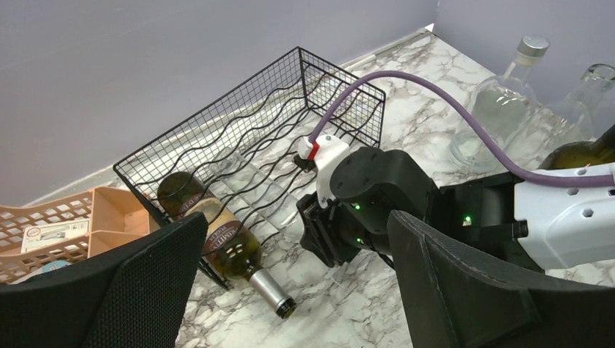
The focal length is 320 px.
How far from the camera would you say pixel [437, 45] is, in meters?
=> It's roughly 0.798 m from the lens.
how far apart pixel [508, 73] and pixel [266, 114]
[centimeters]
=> Just about 45.2 cm.
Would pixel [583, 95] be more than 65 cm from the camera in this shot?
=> no
